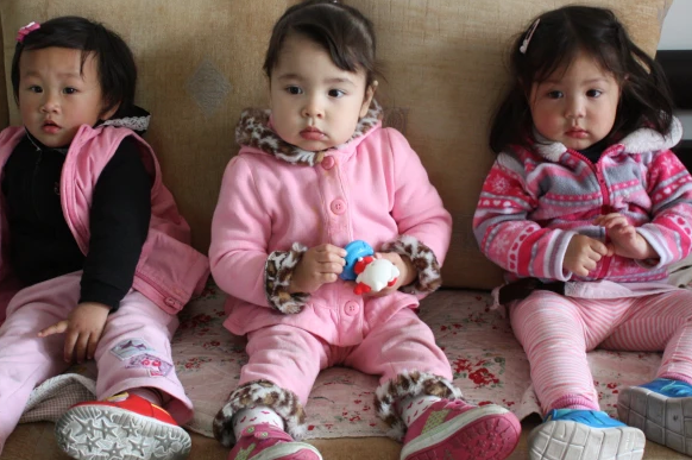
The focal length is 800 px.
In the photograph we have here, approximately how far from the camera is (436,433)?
106 cm

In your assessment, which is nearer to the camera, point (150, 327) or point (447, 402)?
point (447, 402)

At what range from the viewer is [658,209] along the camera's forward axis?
1.47 meters

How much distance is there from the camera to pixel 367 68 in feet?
4.66

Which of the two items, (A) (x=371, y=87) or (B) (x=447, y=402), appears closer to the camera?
(B) (x=447, y=402)

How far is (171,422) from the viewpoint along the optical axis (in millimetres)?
1125

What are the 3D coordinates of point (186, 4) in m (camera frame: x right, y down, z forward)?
(-0.32, -0.46, 1.60)

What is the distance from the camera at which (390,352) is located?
1313 mm

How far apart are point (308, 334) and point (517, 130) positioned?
1.79ft

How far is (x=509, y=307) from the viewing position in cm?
150

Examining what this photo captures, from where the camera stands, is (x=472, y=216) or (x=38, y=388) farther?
(x=472, y=216)

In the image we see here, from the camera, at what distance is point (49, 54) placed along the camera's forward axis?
4.90ft

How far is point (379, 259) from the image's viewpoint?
52.6 inches

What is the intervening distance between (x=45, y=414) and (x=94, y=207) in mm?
409

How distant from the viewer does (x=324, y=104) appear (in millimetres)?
1373

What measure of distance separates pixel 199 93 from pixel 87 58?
8.8 inches

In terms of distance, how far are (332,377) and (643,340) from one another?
1.76 feet

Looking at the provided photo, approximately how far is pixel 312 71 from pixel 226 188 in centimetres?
27

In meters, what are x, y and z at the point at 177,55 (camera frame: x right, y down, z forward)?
(-0.34, -0.35, 1.60)

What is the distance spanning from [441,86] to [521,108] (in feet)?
0.52

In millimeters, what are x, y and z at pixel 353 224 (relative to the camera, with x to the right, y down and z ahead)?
(13, -11, 1419)
